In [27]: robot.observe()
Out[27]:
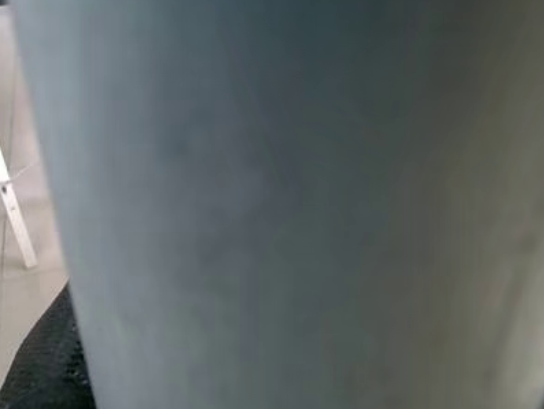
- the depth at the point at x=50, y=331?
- 6.9 centimetres.
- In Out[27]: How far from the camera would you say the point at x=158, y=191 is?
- 5.1 centimetres.
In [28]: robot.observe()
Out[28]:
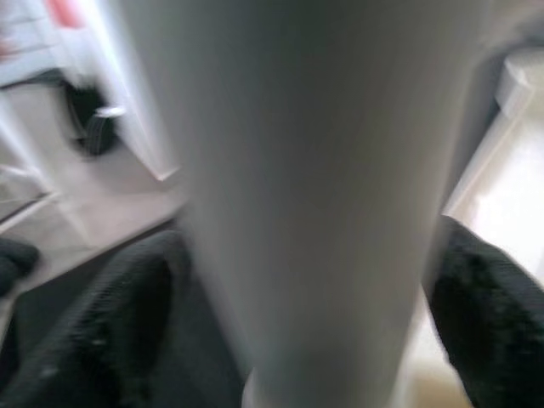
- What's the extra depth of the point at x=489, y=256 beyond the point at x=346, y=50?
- 3.2 centimetres.
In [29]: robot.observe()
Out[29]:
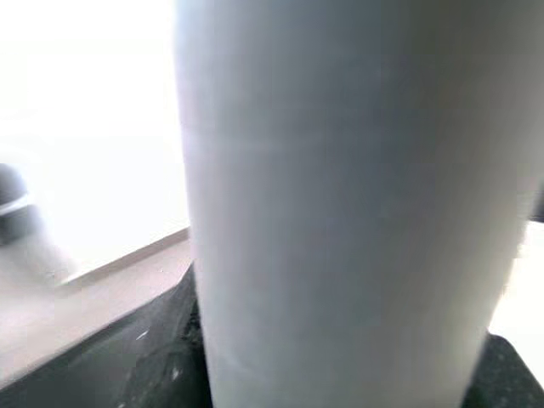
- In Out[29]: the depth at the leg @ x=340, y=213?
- 4.6 centimetres.
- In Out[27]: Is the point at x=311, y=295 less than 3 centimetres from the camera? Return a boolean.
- False
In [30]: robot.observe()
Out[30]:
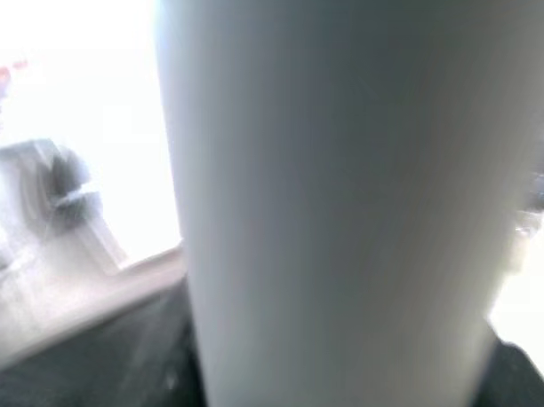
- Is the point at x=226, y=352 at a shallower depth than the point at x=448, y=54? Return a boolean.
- False
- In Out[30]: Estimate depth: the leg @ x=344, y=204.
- 4.6 centimetres.
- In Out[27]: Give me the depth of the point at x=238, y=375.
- 5.9 centimetres.
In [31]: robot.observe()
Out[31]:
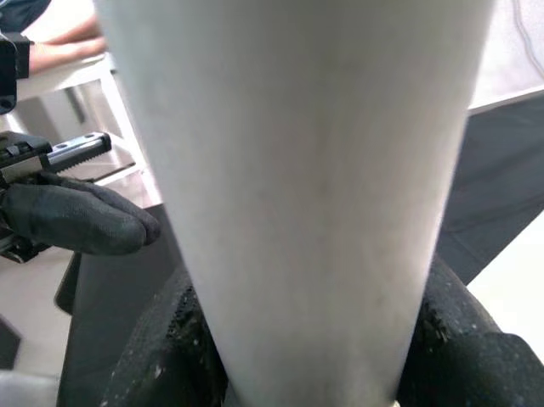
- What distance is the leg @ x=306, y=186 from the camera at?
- 4.5 centimetres.
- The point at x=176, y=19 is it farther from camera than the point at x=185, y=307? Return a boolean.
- False
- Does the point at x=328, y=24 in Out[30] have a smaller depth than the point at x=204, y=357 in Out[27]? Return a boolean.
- True
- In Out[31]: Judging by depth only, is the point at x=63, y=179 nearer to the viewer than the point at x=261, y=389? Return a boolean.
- False
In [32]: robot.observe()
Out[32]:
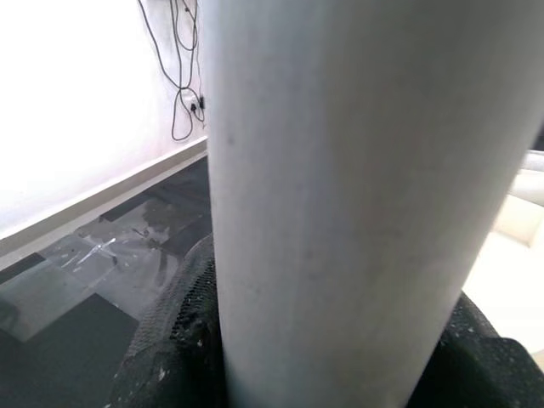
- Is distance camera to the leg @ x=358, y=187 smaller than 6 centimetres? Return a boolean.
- True
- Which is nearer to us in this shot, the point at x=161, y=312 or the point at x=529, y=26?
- The point at x=529, y=26.
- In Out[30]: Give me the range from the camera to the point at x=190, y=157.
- 4.9 centimetres.
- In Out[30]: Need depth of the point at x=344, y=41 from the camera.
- 3.8 centimetres.
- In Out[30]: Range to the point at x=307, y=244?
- 4.8 centimetres.
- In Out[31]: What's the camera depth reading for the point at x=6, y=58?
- 17.5 centimetres.
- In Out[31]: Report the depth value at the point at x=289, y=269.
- 5.2 centimetres.
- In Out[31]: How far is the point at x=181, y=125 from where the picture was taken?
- 4.3 centimetres.
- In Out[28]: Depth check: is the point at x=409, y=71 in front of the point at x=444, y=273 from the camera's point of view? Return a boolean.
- True
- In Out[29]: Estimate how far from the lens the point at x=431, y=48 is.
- 3.9 centimetres.
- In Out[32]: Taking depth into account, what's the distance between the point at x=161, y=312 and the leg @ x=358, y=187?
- 4.1 centimetres.
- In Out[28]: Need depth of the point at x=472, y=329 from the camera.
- 6.8 centimetres.
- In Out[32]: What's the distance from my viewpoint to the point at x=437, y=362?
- 6.2 centimetres.
